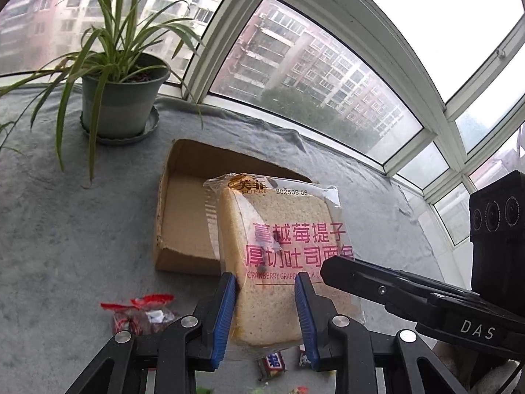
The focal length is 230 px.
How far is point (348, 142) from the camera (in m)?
0.766
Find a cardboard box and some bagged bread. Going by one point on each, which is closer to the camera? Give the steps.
Cardboard box: at (180, 210), depth: about 28.9 cm
Bagged bread: at (272, 229), depth: about 13.1 cm
Comparison: 13.1 < 28.9
Answer: bagged bread
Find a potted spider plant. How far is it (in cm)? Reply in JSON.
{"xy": [123, 78], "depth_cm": 23.2}
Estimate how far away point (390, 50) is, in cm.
38.1
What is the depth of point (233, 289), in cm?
10.9
